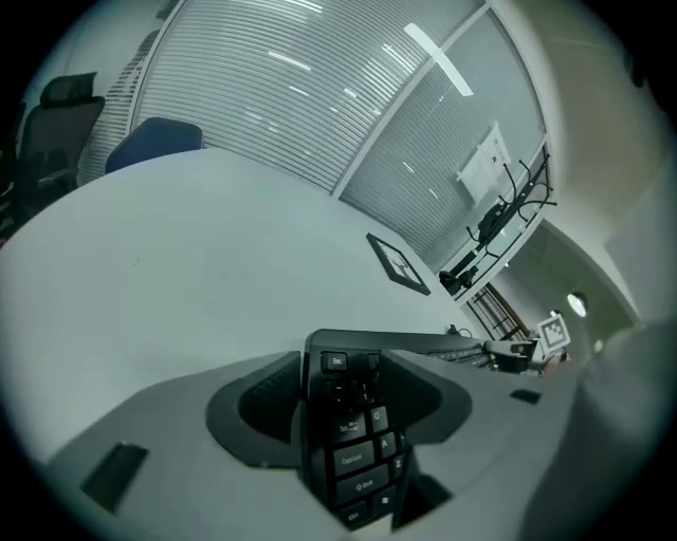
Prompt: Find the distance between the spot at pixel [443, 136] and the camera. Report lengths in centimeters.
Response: 56.9 cm

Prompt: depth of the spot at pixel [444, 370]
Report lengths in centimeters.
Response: 6.5 cm

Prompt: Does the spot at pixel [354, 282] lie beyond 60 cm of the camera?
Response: no

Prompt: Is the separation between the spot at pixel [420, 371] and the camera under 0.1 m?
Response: yes

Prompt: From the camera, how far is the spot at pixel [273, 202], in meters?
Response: 0.307 m

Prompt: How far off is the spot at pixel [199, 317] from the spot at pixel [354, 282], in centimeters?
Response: 20.1 cm

